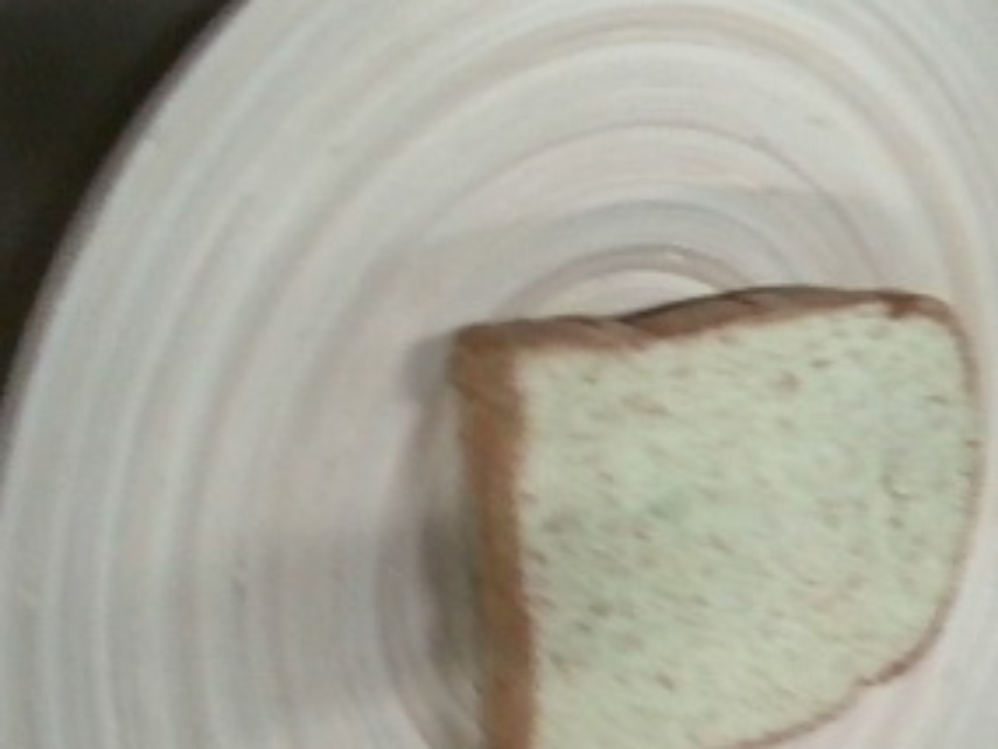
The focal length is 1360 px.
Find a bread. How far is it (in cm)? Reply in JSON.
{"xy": [719, 488], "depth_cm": 31.2}
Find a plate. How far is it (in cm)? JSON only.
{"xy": [635, 57], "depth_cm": 27.6}
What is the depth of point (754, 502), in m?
0.32
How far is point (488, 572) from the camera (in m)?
0.29
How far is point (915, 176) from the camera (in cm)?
33.5
